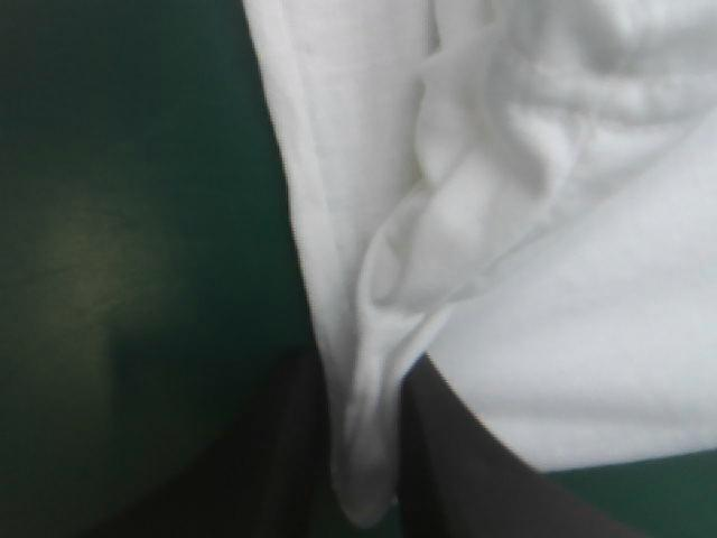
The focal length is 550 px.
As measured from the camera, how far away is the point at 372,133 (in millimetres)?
108

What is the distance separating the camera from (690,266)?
116 mm

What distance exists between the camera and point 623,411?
4.55 inches

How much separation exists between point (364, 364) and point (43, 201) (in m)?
0.07

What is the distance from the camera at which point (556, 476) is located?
118 mm

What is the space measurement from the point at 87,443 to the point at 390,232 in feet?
0.24

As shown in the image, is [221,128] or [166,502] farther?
[221,128]

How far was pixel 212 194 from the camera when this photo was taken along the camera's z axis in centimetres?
10.3

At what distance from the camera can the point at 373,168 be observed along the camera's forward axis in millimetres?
108

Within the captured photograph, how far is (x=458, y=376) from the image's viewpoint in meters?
0.11

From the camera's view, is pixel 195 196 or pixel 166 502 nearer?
pixel 166 502

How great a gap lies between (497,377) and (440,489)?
4.4cm

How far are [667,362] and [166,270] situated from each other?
0.339 feet

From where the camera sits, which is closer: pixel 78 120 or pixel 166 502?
pixel 166 502

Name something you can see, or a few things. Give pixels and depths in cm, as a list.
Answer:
- T-shirt [560, 280]: 11.3 cm

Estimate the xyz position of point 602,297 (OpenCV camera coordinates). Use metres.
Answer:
(0.051, 0.012, 0.115)

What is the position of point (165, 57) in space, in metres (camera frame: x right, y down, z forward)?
(-0.033, -0.032, 0.098)

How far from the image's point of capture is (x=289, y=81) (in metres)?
0.10
